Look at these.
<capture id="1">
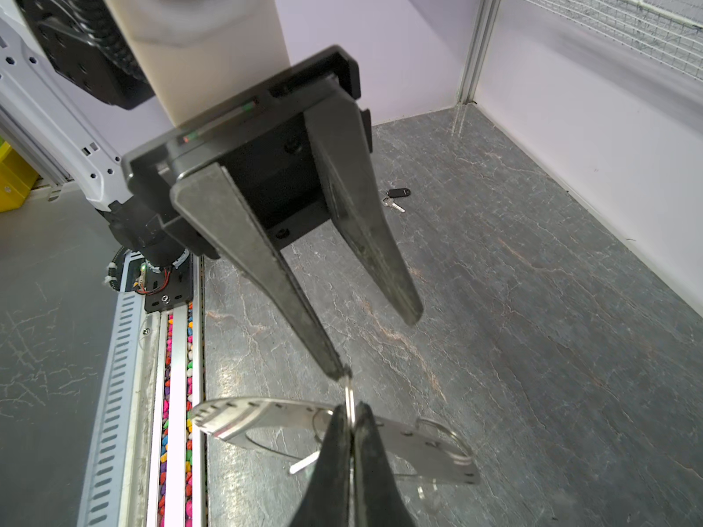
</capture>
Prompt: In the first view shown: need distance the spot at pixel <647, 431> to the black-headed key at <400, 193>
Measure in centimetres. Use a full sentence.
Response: The direct distance between the spot at pixel <647, 431> and the black-headed key at <400, 193> works out to 47.3 cm.

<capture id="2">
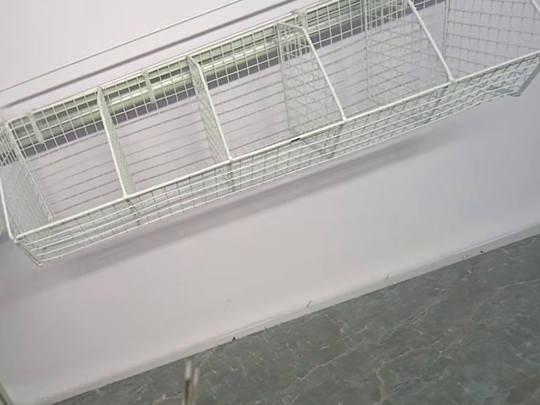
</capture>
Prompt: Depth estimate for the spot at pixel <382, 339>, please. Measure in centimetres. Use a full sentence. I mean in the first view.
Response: Measured from the camera, the spot at pixel <382, 339> is 43.3 cm away.

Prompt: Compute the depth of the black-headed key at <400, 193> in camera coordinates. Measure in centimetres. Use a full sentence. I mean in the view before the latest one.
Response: The distance from the camera to the black-headed key at <400, 193> is 59.9 cm.

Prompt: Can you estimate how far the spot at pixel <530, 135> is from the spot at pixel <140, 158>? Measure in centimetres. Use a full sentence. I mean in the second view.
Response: The spot at pixel <530, 135> lies at a distance from the spot at pixel <140, 158> of about 57.8 cm.

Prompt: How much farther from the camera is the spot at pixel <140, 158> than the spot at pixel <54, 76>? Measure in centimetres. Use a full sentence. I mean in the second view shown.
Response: Taking the spot at pixel <54, 76> as the reference, the spot at pixel <140, 158> is farther away by 8.0 cm.

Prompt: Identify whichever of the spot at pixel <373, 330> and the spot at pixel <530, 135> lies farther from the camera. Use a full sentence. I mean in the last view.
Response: Seen from the camera, of the spot at pixel <373, 330> and the spot at pixel <530, 135> the further one is the spot at pixel <530, 135>.

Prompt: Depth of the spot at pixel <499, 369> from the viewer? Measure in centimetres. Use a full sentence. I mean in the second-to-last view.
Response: The spot at pixel <499, 369> sits 40.6 cm from the camera.

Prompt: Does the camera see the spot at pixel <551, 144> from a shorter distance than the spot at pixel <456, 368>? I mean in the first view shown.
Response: nope

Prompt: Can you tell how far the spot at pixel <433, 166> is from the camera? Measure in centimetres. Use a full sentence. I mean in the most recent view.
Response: The distance between the lens and the spot at pixel <433, 166> is 70.6 cm.

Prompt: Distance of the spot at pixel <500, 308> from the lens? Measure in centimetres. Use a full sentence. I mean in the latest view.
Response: The spot at pixel <500, 308> is at a depth of 62.5 cm.

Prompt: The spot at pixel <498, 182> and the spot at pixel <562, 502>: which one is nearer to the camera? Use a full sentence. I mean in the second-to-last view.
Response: Of the spot at pixel <562, 502> and the spot at pixel <498, 182>, the one nearer the lens is the spot at pixel <562, 502>.

